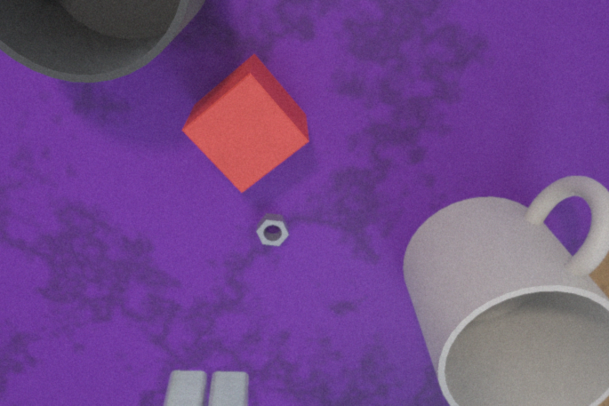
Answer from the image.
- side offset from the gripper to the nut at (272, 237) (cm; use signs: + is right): +1.3
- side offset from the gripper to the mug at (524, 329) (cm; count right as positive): +16.0
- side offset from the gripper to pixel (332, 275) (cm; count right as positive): +4.9
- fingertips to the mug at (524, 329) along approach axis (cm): 17.8
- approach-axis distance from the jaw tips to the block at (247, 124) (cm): 16.1
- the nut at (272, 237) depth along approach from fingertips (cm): 19.8
